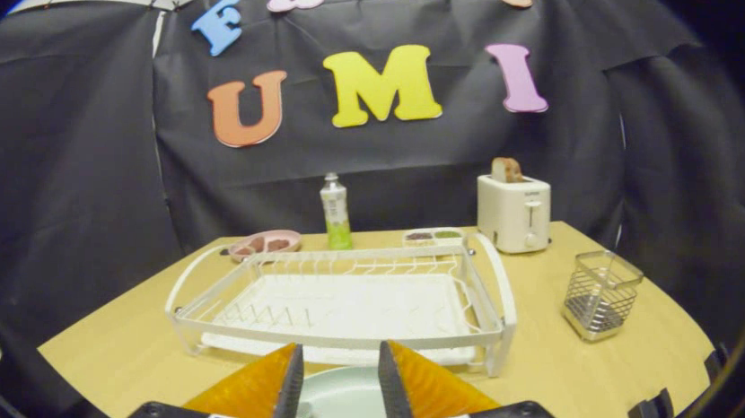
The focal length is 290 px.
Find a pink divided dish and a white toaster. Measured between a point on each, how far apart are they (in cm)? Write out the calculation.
Pink divided dish: pixel (266, 243), depth ~ 78.8 cm
White toaster: pixel (514, 213), depth ~ 52.7 cm
Difference across the image ~ 57.9 cm
Depth difference = 78.8 - 52.7 = 26.1 cm
Total distance = sqrt(difference across the image**2 + depth difference**2) = sqrt(57.9**2 + 26.1**2) = 63.5 cm
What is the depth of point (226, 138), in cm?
91.5
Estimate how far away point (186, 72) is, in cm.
83.9
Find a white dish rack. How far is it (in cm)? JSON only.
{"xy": [347, 301], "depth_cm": 47.1}
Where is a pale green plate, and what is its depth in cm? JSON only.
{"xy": [342, 405], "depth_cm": 24.0}
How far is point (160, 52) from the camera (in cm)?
79.6
